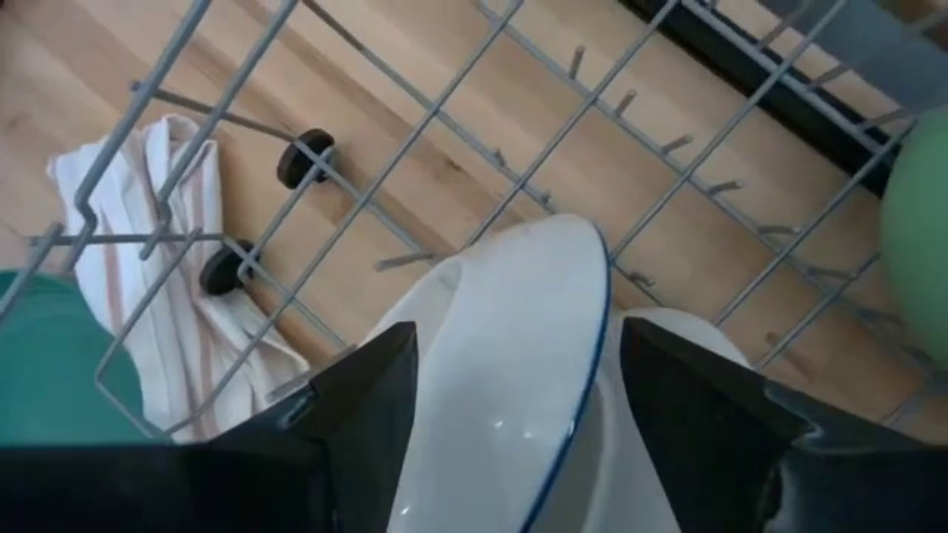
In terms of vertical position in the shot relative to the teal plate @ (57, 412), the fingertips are further up.
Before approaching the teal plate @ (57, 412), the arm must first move 34.2 centimetres left and 18.6 centimetres down.
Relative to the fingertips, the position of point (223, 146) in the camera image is higher.
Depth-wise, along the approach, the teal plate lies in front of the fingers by 21.6 centimetres.
